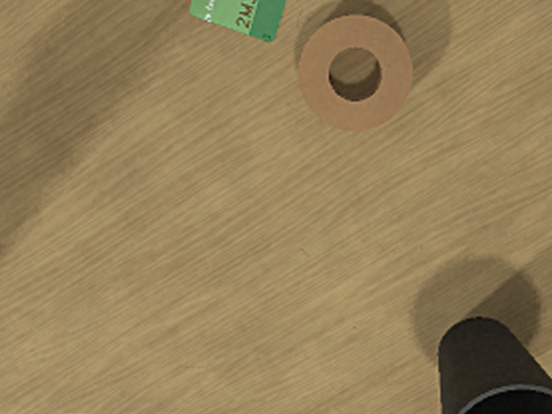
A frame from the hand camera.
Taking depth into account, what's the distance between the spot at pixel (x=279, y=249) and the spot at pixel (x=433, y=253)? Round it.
Around 11 cm.
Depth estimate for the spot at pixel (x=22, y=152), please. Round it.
Around 43 cm.
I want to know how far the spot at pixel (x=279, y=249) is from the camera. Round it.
Around 43 cm.
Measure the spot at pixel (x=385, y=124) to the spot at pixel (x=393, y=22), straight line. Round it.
Around 6 cm.
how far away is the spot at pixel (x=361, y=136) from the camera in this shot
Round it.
Around 40 cm.
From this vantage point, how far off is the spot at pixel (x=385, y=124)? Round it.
Around 40 cm.
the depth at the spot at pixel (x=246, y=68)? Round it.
Around 40 cm.
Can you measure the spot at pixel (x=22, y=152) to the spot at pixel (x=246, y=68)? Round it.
Around 16 cm.
